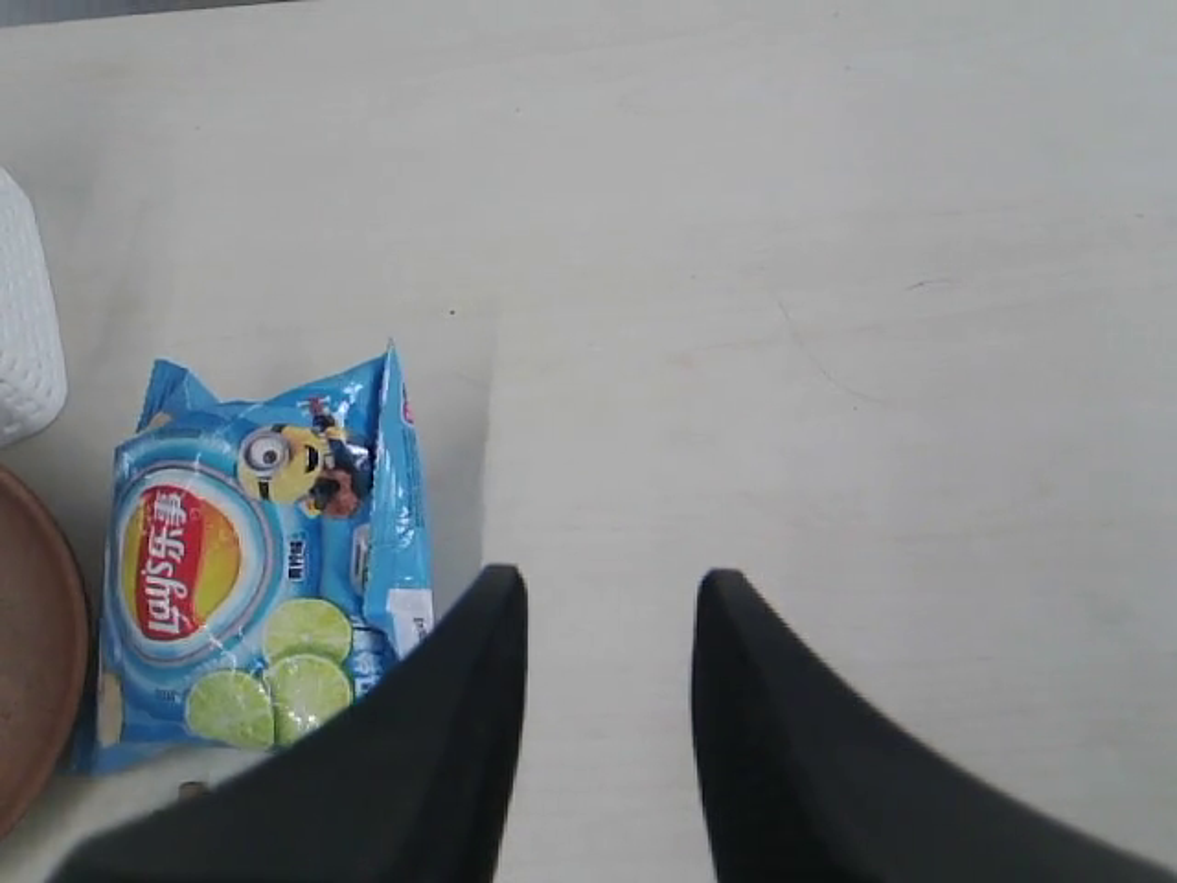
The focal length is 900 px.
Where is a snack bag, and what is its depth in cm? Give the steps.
Pixel: (267, 587)
Opposite edges: (243, 401), (259, 748)
Size in the image = √((259 - 243)² + (748 - 401)²) = 347 px
Physical size ≈ 9.4 cm
Depth = focal length · physical size / size in the image = 900 · 9.4 / 347 = 24.4 cm
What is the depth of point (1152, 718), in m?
0.275
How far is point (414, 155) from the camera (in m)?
0.391
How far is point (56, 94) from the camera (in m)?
0.427
